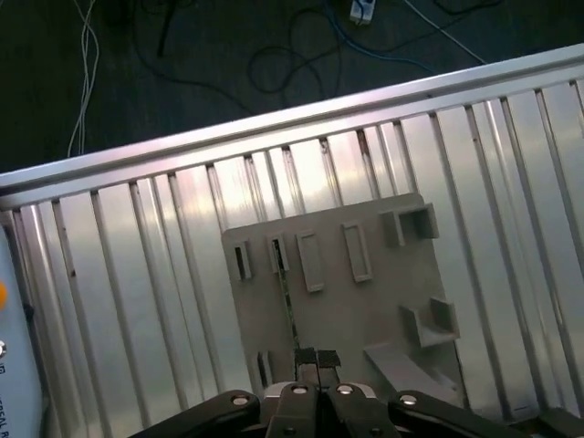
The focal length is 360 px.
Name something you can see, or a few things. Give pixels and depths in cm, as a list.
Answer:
- counter (154, 274): 36.5 cm

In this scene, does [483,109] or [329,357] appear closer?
[329,357]

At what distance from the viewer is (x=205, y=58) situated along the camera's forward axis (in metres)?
1.191

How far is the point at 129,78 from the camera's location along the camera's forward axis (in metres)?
1.184

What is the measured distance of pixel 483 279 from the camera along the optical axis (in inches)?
14.66

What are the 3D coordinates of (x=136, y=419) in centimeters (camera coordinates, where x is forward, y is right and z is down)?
(35.5, -15.3, 19.4)

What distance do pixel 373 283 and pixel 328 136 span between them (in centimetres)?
15.7

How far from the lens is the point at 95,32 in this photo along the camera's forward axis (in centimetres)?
118.6

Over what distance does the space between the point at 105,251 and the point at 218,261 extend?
11.6cm

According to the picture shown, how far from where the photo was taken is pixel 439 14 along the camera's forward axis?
1236 mm

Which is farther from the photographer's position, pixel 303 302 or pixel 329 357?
pixel 303 302

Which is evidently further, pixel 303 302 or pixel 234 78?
pixel 234 78

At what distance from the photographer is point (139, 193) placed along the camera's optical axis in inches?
14.55

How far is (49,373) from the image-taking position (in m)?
0.355

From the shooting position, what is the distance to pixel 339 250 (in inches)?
14.17

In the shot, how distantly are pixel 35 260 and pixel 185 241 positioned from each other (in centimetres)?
15.2

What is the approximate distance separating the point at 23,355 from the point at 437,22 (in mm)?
1435

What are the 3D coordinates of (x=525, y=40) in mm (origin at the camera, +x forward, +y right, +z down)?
(1250, 821, -643)
